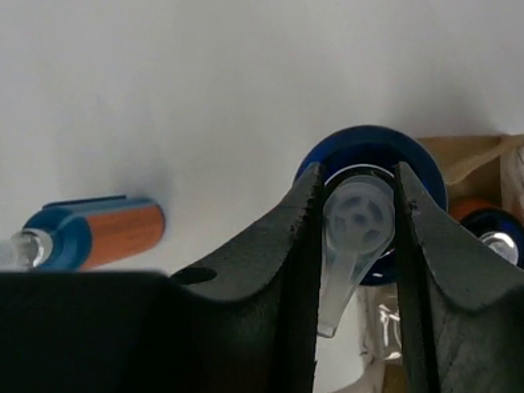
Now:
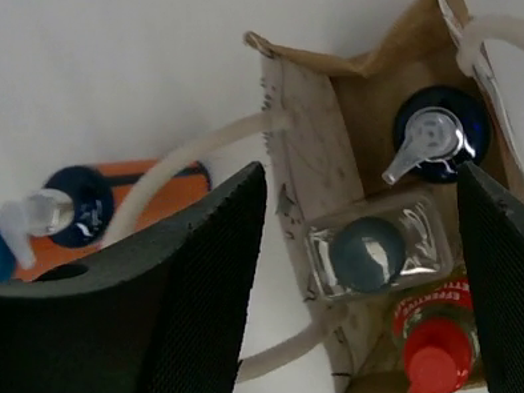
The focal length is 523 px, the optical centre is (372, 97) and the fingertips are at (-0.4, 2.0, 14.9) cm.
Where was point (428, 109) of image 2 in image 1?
[498, 230]
